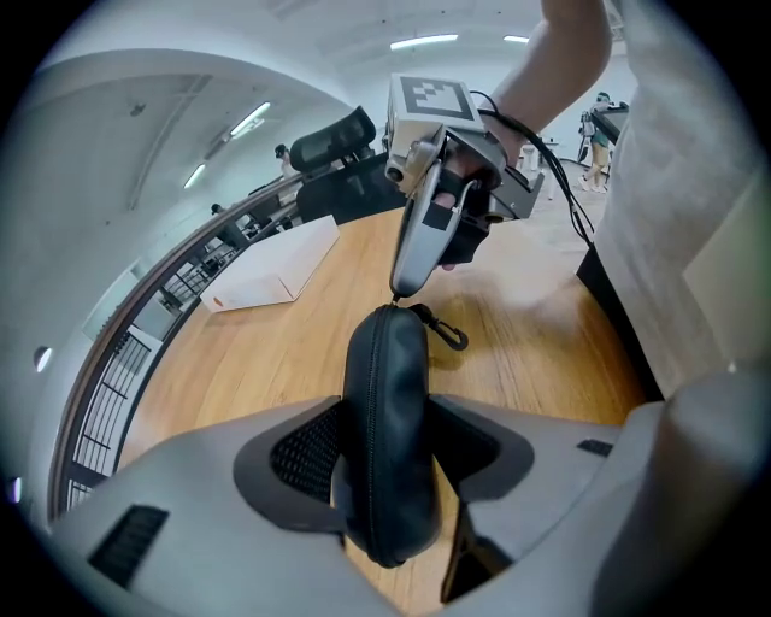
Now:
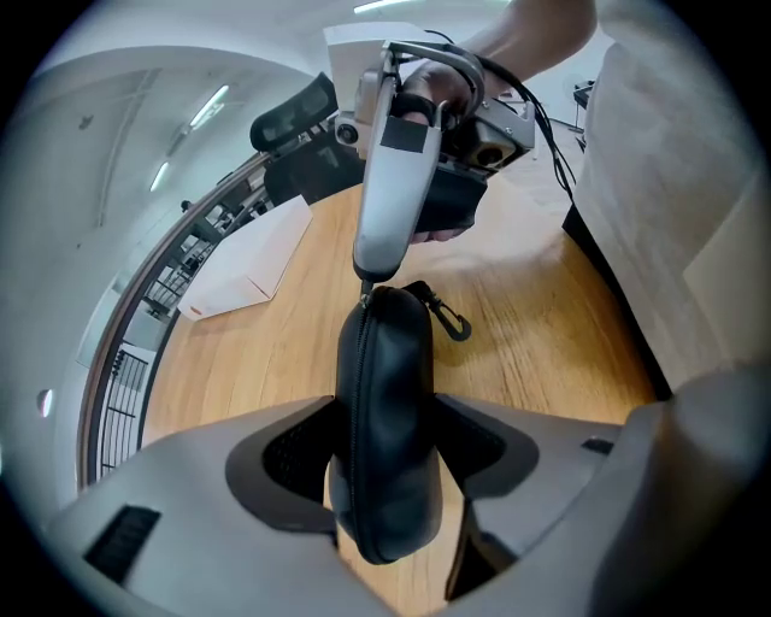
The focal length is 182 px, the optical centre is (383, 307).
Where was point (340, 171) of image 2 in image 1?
[365, 199]
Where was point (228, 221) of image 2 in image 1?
[254, 230]
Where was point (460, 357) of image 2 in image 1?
[458, 362]
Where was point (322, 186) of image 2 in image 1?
[349, 210]
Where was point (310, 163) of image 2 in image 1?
[339, 188]
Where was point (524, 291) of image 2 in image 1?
[521, 308]
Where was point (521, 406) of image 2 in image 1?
[514, 406]
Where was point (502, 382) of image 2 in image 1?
[497, 383]
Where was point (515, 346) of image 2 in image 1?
[510, 352]
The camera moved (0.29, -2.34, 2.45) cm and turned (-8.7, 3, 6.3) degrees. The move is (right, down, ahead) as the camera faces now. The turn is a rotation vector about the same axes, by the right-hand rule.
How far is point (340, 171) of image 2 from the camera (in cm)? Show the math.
Same point in image 1: (365, 199)
Lens distortion: too large to triangulate
Depth ~ 53.4 cm
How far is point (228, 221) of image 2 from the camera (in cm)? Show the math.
Same point in image 1: (254, 230)
Lens distortion: too large to triangulate
Depth ~ 194.2 cm
